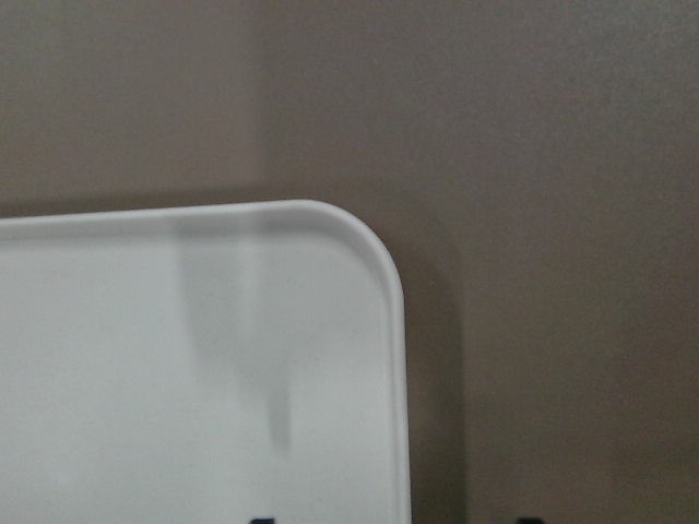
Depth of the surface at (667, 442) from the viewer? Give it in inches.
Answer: 5.9
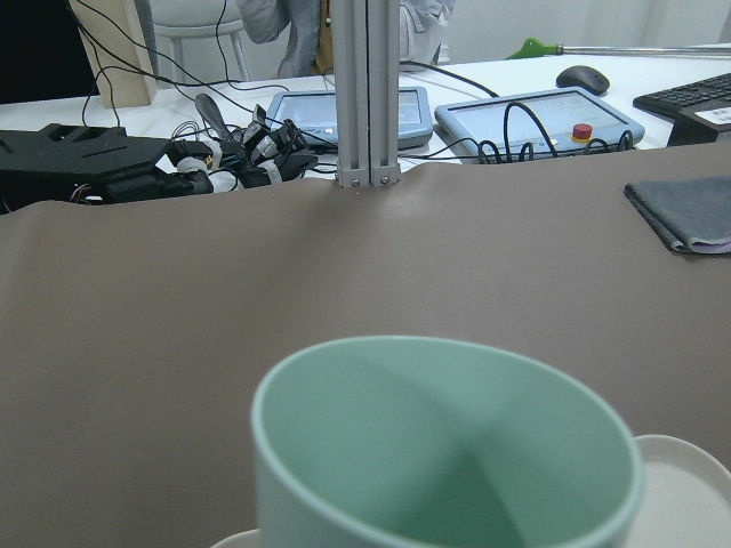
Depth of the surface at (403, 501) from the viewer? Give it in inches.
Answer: 6.4
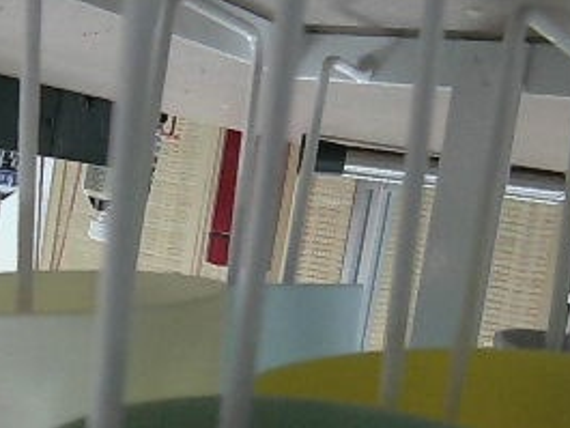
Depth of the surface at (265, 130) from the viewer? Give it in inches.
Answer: 5.0
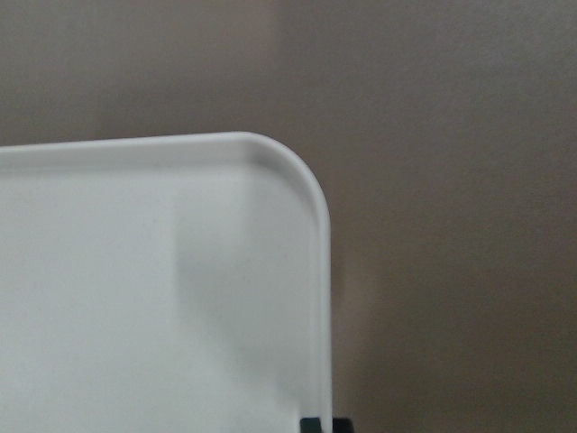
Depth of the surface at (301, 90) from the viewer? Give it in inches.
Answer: 9.5
